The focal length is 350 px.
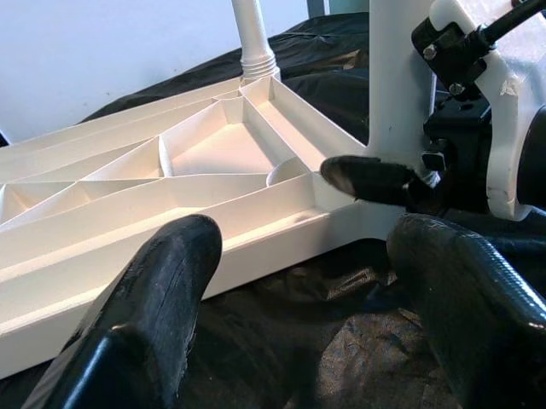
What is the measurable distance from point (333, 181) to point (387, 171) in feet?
0.12

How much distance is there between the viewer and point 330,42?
62.7 centimetres

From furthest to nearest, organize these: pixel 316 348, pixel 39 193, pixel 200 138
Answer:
pixel 200 138 → pixel 39 193 → pixel 316 348

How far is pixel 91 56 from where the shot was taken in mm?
596

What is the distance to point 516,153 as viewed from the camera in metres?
0.14

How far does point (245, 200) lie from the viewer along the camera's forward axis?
0.744ft

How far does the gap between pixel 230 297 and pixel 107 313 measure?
16.8 cm

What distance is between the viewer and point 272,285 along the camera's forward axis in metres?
0.22

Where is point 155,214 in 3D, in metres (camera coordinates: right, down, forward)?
(-0.099, 0.008, 0.284)

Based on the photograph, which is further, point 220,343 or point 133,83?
point 133,83

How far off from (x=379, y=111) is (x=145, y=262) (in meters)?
0.16

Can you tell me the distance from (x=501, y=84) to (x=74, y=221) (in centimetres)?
28.2

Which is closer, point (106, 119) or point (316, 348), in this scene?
point (316, 348)

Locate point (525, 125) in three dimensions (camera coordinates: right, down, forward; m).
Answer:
(0.101, -0.032, 0.141)

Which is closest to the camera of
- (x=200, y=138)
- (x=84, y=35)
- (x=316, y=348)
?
(x=316, y=348)

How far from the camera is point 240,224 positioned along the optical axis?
0.23 m

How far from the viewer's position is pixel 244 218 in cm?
23.1

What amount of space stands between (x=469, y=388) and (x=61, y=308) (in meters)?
0.21

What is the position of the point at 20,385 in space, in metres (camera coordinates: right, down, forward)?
(-0.147, 0.105, 0.200)

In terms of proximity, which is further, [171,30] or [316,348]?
[171,30]

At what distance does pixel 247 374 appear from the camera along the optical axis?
179 millimetres

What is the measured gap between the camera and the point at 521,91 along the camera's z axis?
0.445 feet

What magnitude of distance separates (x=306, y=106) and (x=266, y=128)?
0.04 m
